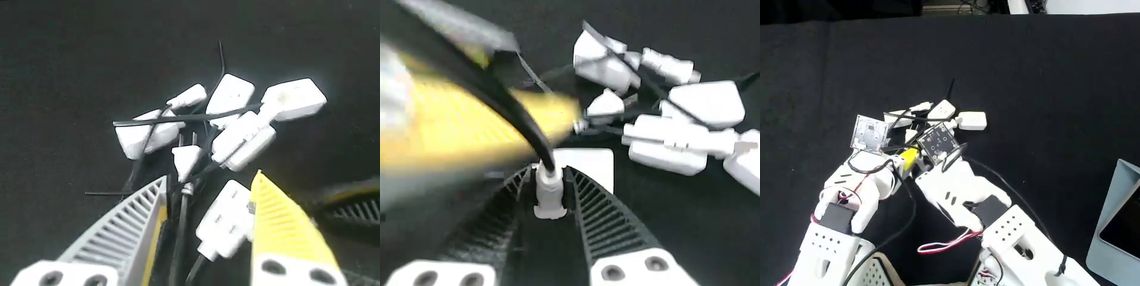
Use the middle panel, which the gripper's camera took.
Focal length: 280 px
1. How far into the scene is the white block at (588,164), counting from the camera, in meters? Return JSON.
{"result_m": 0.193}
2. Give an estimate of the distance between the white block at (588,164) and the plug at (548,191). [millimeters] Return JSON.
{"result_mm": 77}
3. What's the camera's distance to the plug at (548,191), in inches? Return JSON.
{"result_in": 4.7}
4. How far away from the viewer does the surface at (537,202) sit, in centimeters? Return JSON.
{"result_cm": 12.7}
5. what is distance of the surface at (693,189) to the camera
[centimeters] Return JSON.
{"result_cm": 19.5}
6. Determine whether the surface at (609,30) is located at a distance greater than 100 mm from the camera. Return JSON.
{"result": true}
